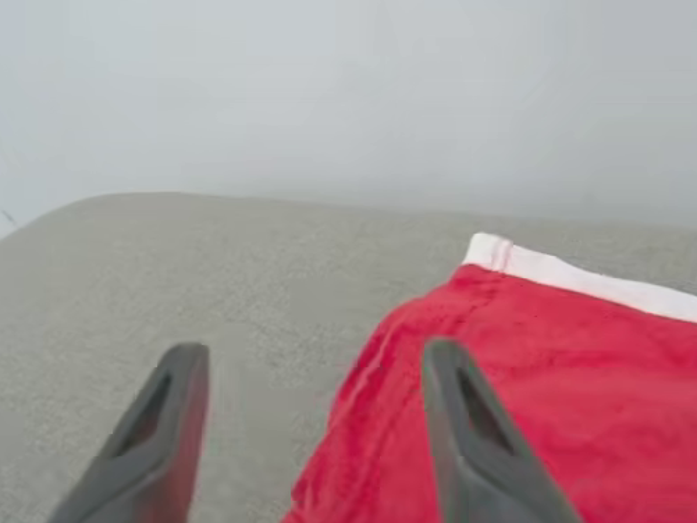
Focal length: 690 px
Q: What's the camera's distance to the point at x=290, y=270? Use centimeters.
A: The point at x=290, y=270 sits about 42.2 centimeters away.
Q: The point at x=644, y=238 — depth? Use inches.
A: 14.6 inches or so.
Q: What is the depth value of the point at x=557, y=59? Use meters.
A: The camera is 0.508 meters from the point at x=557, y=59.
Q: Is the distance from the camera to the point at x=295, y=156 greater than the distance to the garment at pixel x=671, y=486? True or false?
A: true
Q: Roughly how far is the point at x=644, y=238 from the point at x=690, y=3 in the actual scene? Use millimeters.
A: Approximately 176 millimeters.
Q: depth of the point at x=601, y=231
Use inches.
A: It's 15.3 inches away.
